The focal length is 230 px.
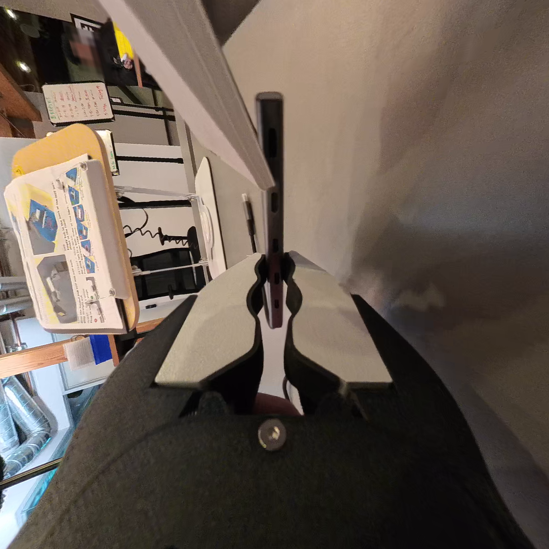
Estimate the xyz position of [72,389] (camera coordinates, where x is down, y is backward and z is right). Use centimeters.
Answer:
(164.8, -329.7, -288.8)

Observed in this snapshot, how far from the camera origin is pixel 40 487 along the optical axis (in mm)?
2465

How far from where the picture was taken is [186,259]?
232.2 centimetres

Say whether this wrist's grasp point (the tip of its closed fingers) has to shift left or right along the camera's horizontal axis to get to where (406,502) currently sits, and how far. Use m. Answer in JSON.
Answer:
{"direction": "right", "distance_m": 0.023}

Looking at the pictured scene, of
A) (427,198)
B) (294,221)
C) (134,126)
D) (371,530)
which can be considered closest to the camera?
(371,530)

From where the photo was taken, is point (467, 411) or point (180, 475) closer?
point (180, 475)

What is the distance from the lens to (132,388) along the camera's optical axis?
61 mm

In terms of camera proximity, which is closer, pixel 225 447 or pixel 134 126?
pixel 225 447

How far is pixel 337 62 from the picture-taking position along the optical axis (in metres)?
0.115

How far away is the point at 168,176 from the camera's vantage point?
13.795ft

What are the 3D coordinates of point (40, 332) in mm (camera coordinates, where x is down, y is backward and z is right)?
(789, -3155, -3210)

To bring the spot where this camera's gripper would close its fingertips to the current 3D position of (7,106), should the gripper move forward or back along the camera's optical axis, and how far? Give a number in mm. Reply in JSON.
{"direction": "forward", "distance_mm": 4795}

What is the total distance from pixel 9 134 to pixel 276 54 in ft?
24.520

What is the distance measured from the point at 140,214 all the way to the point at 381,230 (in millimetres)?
4274

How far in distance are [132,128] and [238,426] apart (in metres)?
5.964

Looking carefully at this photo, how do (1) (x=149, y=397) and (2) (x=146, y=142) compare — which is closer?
(1) (x=149, y=397)

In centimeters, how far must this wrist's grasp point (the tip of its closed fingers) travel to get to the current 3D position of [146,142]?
570.7

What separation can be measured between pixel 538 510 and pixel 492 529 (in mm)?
69

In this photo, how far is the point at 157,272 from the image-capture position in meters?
2.151

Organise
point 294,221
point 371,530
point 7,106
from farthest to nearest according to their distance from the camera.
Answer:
1. point 7,106
2. point 294,221
3. point 371,530

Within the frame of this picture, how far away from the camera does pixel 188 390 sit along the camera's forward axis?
62mm

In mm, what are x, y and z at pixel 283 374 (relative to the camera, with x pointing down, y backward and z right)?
(112, -258, 10)

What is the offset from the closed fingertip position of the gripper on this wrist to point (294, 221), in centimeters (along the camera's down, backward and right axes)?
(-3.1, -3.6, 1.5)

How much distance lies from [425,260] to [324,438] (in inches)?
3.12

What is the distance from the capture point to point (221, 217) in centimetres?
37.7

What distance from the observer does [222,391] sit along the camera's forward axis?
6.6 cm

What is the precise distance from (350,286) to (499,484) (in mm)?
94
